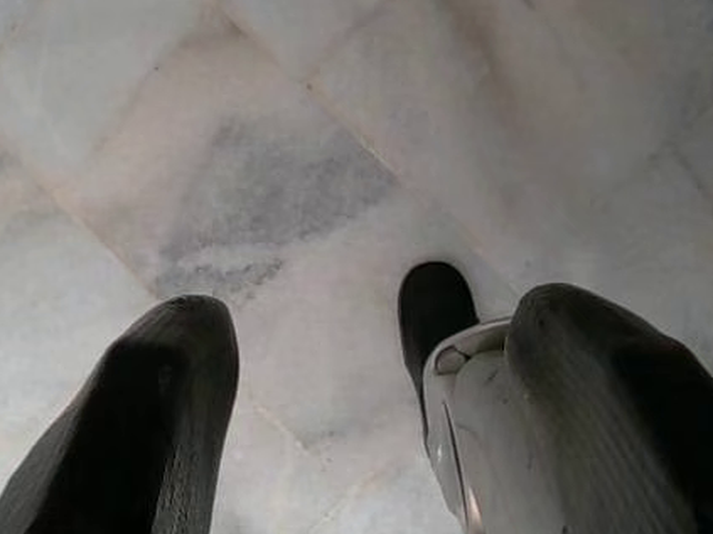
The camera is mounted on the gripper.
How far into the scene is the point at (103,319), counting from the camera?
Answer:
26.9 inches.
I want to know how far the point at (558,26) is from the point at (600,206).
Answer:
6.8 inches.
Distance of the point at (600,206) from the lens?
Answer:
25.8 inches.
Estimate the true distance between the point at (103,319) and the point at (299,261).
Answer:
8.2 inches.
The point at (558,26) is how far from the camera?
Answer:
25.7 inches.
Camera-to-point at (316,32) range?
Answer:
26.2 inches.
